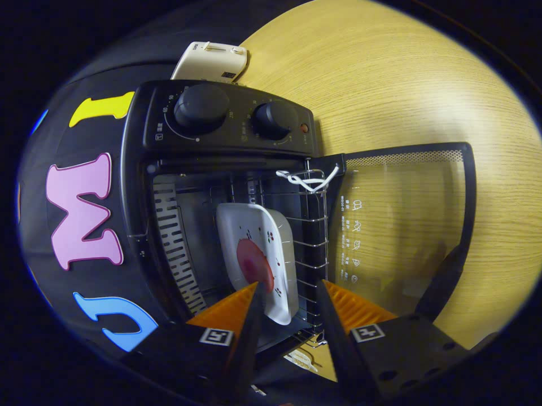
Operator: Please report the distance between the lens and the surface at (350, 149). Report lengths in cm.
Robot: 17.8 centimetres
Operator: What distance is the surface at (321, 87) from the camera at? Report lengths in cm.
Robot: 19.1 centimetres
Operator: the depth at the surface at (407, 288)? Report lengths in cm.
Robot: 12.6 centimetres
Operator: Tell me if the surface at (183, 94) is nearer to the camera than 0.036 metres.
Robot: no
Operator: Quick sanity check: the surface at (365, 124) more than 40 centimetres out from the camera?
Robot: no
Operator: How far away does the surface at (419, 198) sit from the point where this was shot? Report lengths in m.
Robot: 0.125 metres
